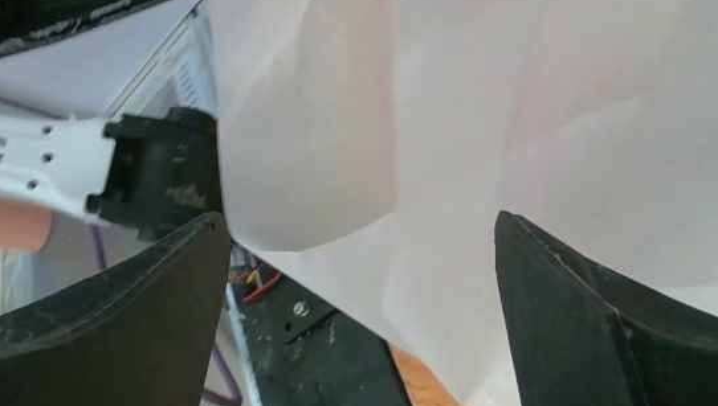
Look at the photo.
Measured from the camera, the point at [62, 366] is 7.0 centimeters away.
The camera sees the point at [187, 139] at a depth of 35.2 centimeters.
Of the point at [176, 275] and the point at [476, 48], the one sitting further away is the point at [476, 48].
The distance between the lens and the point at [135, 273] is 10.1 centimeters.
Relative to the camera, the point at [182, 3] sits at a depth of 62.9 centimeters.
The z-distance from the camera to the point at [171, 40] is 64.9 centimeters.
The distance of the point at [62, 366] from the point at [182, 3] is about 63.2 centimeters.
